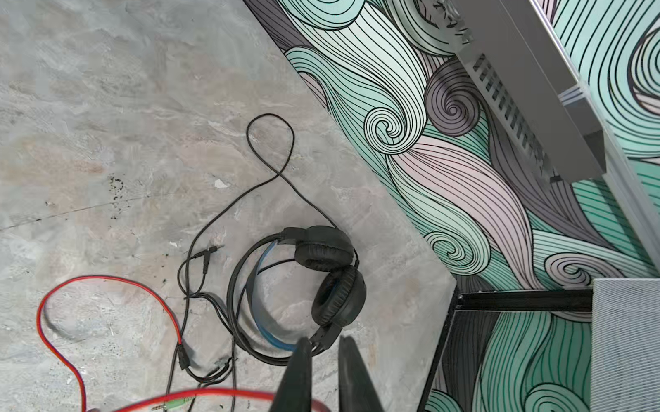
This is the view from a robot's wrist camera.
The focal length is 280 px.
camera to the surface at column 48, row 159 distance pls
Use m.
0.346 meters
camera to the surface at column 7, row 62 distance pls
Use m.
0.345 meters
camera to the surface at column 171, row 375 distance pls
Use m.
0.365 meters
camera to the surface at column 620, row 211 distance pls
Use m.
0.466 meters
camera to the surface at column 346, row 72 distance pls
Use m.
0.594 meters
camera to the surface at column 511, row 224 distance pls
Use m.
0.593 meters
